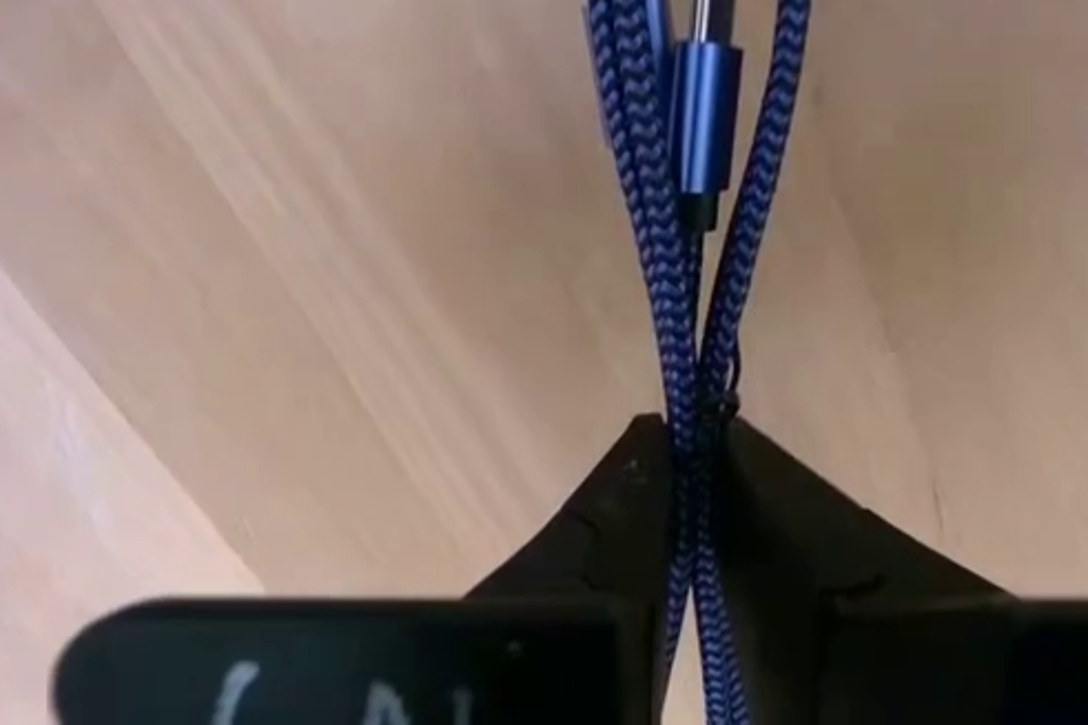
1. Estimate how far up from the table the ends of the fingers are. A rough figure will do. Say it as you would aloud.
two centimetres
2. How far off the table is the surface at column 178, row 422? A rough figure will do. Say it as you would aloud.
zero centimetres
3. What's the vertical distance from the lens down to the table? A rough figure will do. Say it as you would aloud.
eleven centimetres
